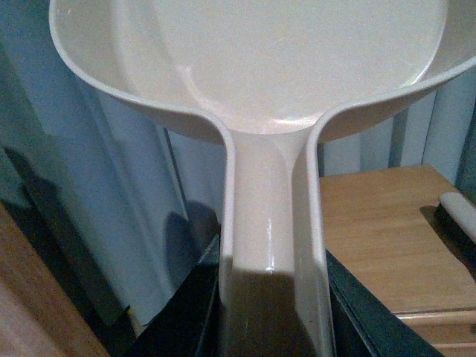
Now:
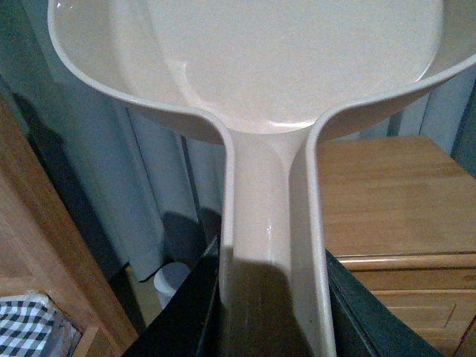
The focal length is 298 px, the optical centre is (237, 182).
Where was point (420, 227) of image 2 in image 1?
[434, 277]
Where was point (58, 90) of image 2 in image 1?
[49, 142]
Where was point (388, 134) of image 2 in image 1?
[390, 166]
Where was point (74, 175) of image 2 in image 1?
[69, 223]
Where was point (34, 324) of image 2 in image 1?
out of view
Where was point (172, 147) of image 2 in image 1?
[168, 191]
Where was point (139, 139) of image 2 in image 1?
[134, 185]
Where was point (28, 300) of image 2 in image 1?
out of view
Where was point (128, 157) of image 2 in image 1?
[124, 202]
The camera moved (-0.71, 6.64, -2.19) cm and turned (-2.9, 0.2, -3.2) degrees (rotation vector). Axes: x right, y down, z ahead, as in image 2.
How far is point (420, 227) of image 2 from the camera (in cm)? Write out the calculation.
Same point in image 1: (434, 277)
Lens distortion: small
With the camera's turn undone = (434, 277) rotated by (2.9, -0.2, 3.2) degrees = (424, 271)
Disparity in y = 271 - 227 = 44 px
Pixels from centre = 271 - 182 = 89 px
Depth = (focal length × move down - pixels from centre × move ahead) / disparity = (298 × 6.64 - 89 × (-2.19)) / 44 = (1978.72 - (-194.91)) / 44 = 2173.63 / 44 = 49.4 cm
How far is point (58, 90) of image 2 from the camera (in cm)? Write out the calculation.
Same point in image 1: (49, 142)
Lens distortion: small
With the camera's turn undone = (49, 142) rotated by (2.9, -0.2, 3.2) degrees = (49, 116)
Disparity in y = 116 - 90 = 26 px
Pixels from centre = 116 - 182 = -66 px
Depth = (focal length × move down - pixels from centre × move ahead) / disparity = (298 × 6.64 - (-66) × (-2.19)) / 26 = (1978.72 - 144.54) / 26 = 1834.18 / 26 = 70.5 cm
